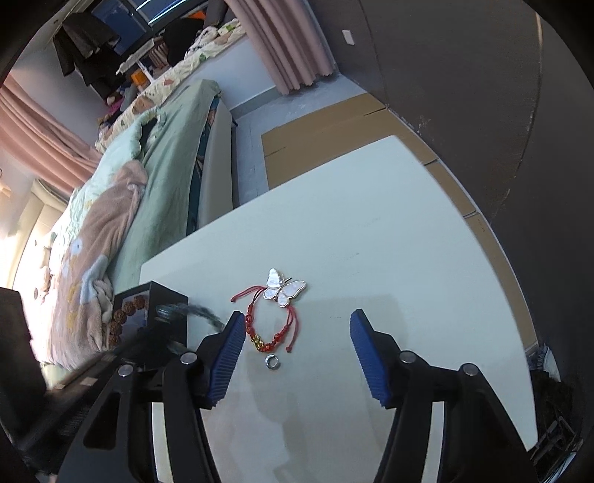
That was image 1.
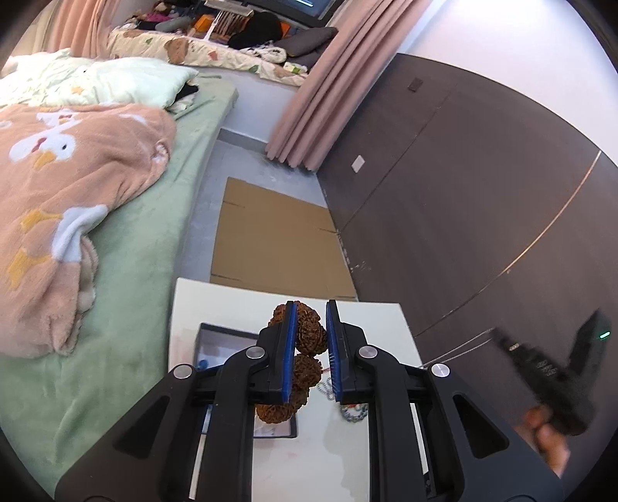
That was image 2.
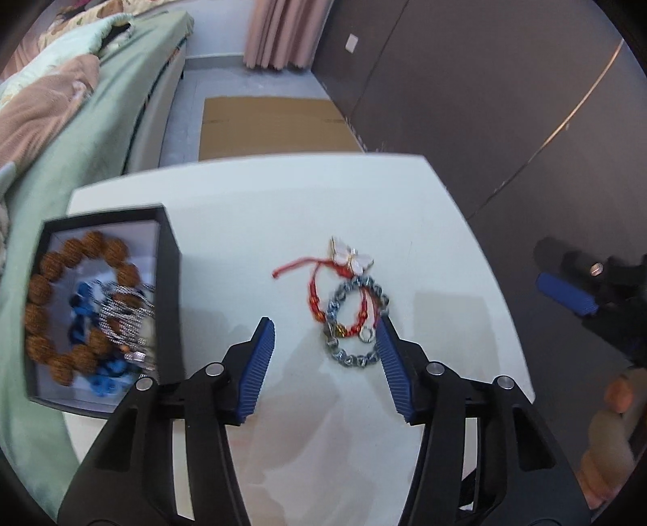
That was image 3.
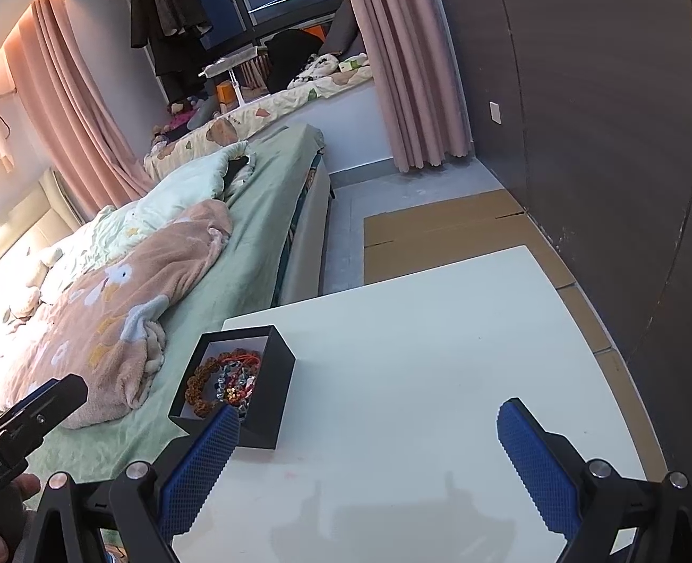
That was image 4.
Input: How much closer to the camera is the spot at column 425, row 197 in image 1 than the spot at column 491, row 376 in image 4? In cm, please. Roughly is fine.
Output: 9 cm
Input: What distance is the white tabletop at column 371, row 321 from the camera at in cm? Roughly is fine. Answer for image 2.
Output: 43 cm
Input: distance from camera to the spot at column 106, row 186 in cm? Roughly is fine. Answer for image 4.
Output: 170 cm
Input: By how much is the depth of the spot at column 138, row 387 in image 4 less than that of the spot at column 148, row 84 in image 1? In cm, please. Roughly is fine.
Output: 65 cm
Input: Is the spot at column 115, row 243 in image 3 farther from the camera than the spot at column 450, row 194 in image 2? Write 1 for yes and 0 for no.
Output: 0
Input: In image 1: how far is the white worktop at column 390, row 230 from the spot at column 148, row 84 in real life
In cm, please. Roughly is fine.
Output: 193 cm
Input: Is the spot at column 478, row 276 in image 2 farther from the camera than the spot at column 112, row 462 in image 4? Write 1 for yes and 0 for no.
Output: 1
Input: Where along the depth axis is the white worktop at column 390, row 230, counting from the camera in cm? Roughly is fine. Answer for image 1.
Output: 19 cm
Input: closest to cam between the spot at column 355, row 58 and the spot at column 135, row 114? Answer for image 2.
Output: the spot at column 135, row 114
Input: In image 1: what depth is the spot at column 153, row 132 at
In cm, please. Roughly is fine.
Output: 70 cm
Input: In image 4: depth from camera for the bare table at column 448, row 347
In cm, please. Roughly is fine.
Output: 32 cm
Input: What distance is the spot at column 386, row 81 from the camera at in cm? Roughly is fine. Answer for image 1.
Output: 74 cm
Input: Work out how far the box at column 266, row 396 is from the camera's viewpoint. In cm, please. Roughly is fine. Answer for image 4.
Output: 30 cm
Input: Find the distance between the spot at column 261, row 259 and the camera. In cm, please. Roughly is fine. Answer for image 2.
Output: 102 cm
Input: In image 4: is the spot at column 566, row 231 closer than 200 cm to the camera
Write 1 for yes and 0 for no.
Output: 1
